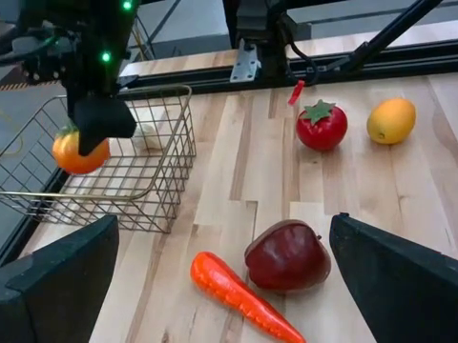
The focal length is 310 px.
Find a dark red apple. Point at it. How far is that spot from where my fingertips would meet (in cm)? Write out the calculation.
Where the fingertips would meet: pixel (226, 228), depth ≈ 11.0 cm
Dark red apple: pixel (287, 261), depth ≈ 30.5 cm
Forward = object depth - fingertip depth = 30.5 - 11.0 = 19.5 cm
Right of the fingertips ≈ 7.8 cm
Down from the fingertips ≈ 6.7 cm
Distance = √(forward² + right² + down²) = √(19.5² + 7.8² + 6.7²) = 22.0 cm
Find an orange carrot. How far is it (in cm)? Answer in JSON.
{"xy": [216, 277], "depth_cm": 34.1}
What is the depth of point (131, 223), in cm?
47.0
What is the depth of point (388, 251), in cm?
7.8
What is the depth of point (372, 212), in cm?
38.3
